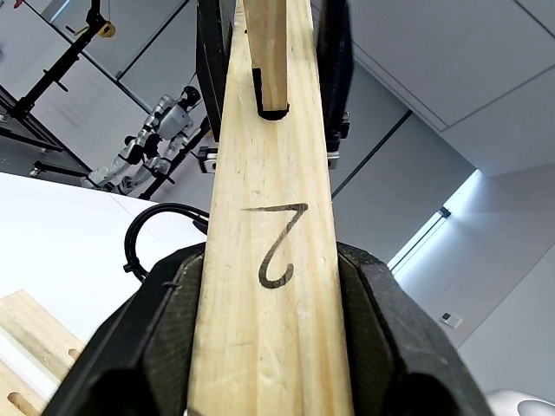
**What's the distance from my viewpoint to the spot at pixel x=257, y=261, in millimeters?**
roughly 77 millimeters

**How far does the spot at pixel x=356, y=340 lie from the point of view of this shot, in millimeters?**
roughly 67 millimeters

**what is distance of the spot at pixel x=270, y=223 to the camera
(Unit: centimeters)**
roughly 8 centimeters

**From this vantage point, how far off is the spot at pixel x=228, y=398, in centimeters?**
roughly 6 centimeters

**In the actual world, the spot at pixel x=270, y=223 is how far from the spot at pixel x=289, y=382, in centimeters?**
roughly 4 centimeters

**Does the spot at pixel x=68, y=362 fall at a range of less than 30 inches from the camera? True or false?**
true

